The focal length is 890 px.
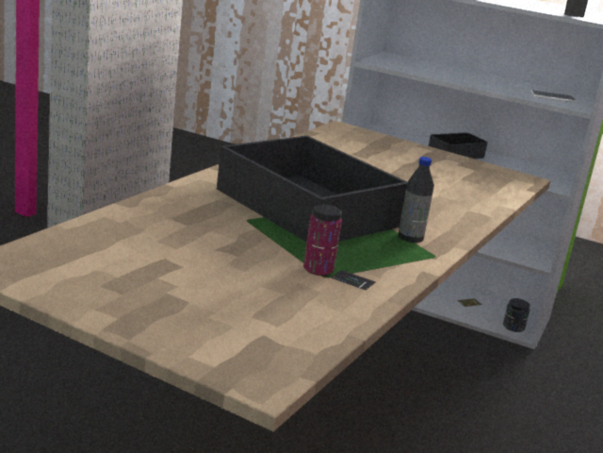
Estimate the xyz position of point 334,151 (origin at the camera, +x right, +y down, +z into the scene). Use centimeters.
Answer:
(8.8, -20.3, 241.8)

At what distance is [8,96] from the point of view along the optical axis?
17.585 feet

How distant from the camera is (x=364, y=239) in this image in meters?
2.17

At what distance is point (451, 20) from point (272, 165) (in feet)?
4.11

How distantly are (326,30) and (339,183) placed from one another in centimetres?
239.1

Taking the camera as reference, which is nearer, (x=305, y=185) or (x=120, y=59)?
(x=305, y=185)

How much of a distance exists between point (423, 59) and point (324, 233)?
170.9 cm

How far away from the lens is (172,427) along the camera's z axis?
2.56 meters

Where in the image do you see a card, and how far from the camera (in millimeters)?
[353, 279], 1953 millimeters

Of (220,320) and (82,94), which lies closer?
(220,320)

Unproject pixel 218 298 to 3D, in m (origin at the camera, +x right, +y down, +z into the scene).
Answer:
(-0.168, 0.145, 1.793)

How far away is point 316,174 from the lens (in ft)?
8.16

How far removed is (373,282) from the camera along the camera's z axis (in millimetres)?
1953

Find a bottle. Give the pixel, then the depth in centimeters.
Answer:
(416, 203), 215.5 centimeters

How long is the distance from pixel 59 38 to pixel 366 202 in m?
1.55

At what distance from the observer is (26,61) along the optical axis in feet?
11.56

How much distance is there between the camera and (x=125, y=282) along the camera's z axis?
1.81m

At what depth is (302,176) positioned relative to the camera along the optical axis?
2532 millimetres

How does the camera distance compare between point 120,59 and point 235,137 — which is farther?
point 235,137
